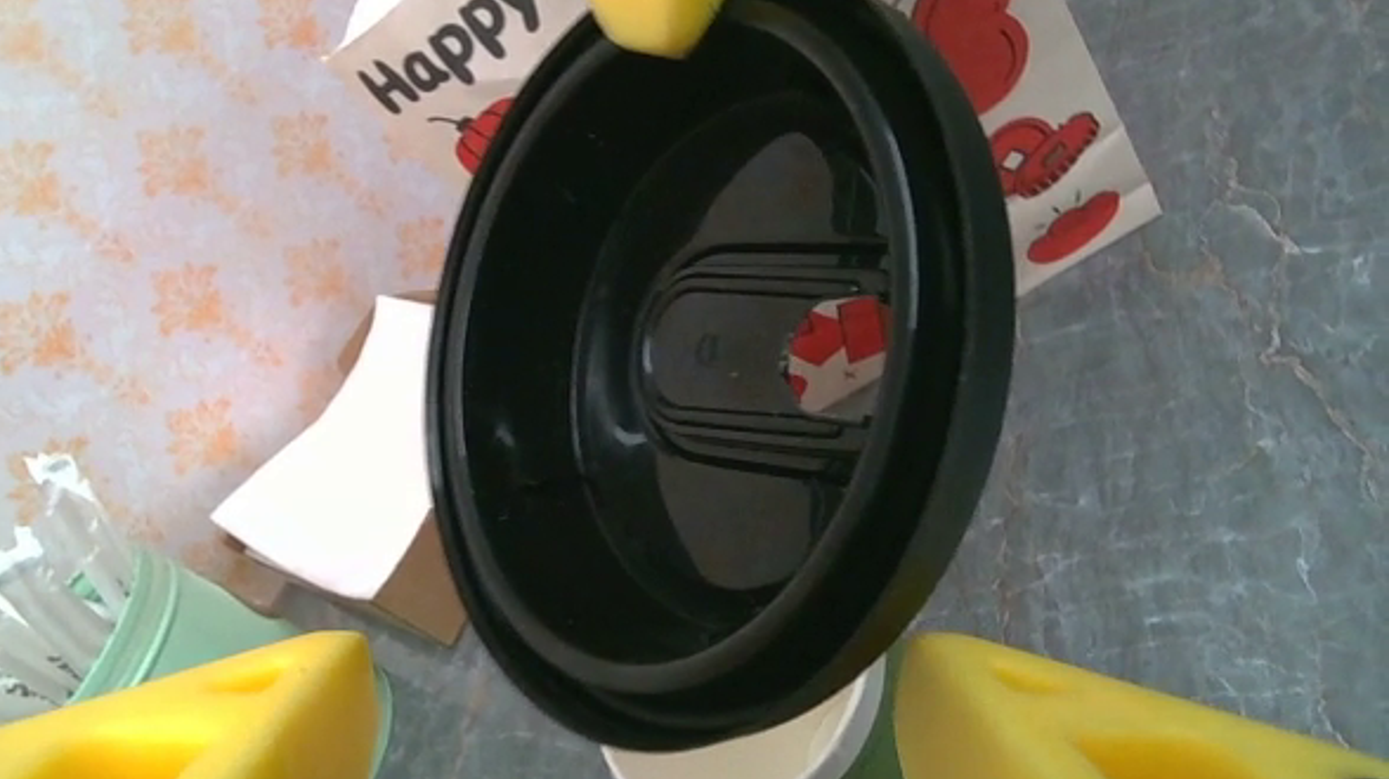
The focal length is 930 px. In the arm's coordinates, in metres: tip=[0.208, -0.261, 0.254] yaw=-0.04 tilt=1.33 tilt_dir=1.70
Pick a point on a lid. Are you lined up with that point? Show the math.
Lid: at (693, 352)
Spot straight below the gripper: (652, 686)
Gap right in the picture ~ 0.006 m
Gap up in the picture ~ 0.047 m
Picture right, in the arm's axes = (cos(yaw), sin(yaw)) = (cos(-0.04), sin(-0.04)) = (0.999, -0.040)
Picture up, in the arm's axes = (-sin(yaw), cos(yaw)) = (0.040, 0.999)
Move = gap right * picture right + gap up * picture up = 0.006 * (0.999, -0.040) + 0.047 * (0.040, 0.999) = (0.008, 0.047) m
Goal = tip + move = (0.208, -0.261) + (0.008, 0.047) = (0.216, -0.214) m
Distance to move = sqrt(0.008**2 + 0.047**2) = 0.048 m
Lined up (within 0.02 m)? 0.048 >= 0.02, so no
